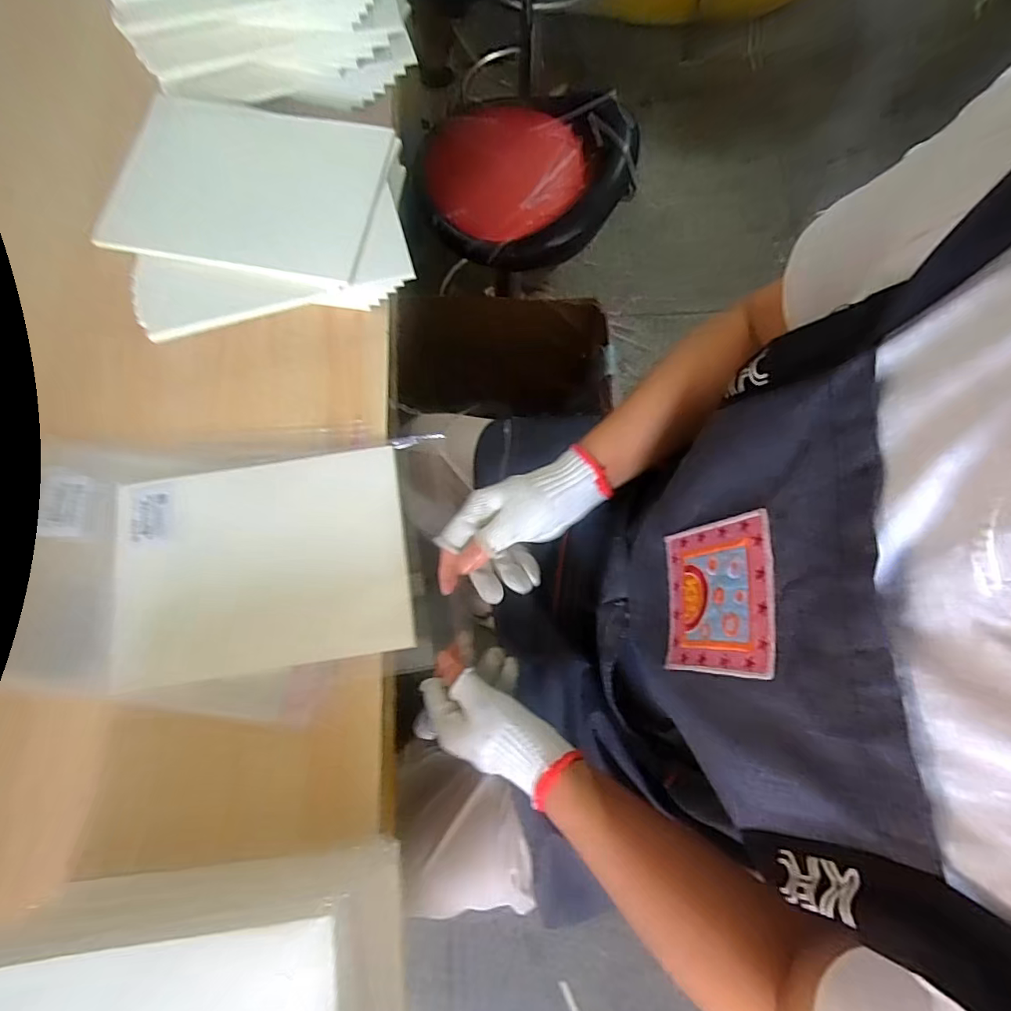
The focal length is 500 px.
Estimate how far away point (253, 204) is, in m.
0.480
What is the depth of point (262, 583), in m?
0.448
